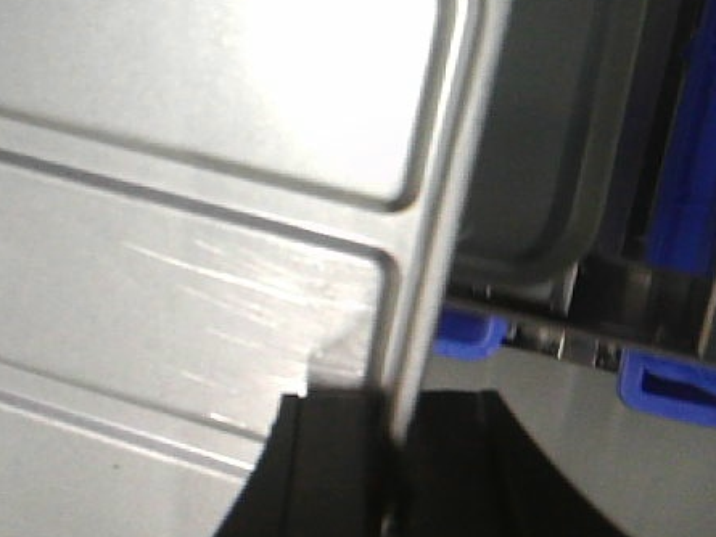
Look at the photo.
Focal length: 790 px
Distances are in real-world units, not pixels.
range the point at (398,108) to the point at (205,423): 2.5 in.
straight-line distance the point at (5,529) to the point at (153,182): 3.0 in.
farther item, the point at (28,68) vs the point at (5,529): The point at (5,529).
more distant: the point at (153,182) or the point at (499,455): The point at (153,182).
